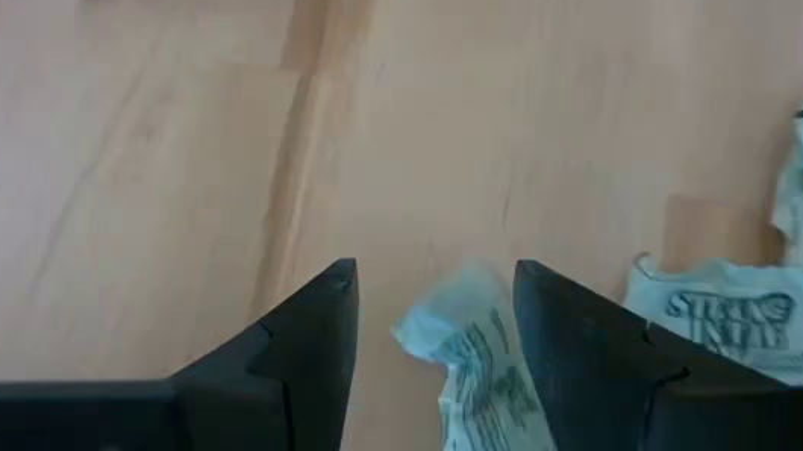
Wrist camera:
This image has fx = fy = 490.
What's the image-vertical offset of the crumpled sachet at (473, 357) from the gripper's line in the wrist camera in cm? No need to be exact. Number only. Positive means up. Answer: -2
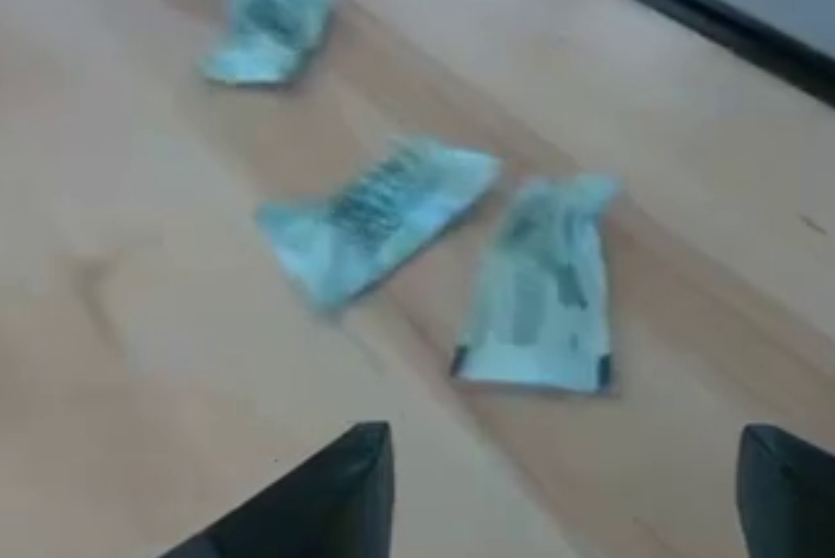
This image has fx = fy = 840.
What's the image-vertical offset of the loose sachets at (379, 219) from the gripper's line in the wrist camera in cm? No need to be exact. Number only. Use signs: + is up. Answer: +1
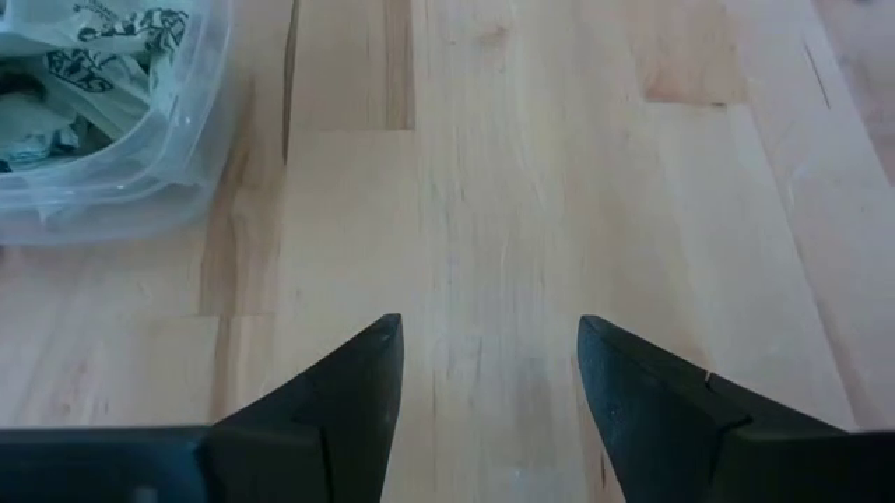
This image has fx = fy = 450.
What's the image-vertical offset of the container at (97, 126) from the gripper's line in the wrist camera in cm? No need to be exact. Number only. Count up as positive. Answer: +5
